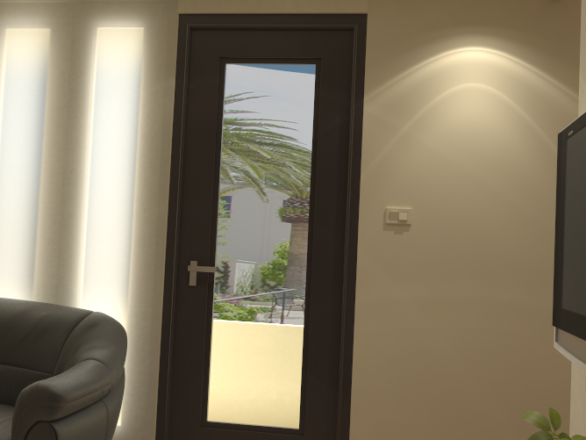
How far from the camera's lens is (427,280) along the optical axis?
12.9 feet

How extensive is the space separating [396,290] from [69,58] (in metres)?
2.16

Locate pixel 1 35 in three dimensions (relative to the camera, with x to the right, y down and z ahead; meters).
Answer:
(-1.62, -1.02, 4.29)

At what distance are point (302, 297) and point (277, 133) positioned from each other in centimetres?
87

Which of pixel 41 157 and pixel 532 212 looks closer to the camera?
pixel 532 212

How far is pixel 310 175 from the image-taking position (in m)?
4.06

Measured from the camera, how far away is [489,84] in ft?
12.9

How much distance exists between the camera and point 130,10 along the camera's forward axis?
4.19 m

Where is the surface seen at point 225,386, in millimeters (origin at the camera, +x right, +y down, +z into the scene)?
(-353, 875, 4092)

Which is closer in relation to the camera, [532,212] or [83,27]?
[532,212]

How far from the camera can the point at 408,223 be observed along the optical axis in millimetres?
3934

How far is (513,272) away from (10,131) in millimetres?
2777

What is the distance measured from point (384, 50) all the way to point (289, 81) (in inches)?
20.5

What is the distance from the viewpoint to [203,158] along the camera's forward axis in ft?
13.6

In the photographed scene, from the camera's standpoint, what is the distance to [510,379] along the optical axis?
3.84m

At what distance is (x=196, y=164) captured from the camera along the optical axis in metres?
4.14

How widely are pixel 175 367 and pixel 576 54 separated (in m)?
2.59

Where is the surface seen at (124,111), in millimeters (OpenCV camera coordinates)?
(-909, -585, 4163)

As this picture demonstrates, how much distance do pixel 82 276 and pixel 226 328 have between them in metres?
0.83

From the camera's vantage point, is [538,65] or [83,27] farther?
[83,27]

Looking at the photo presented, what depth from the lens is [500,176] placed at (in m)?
3.89
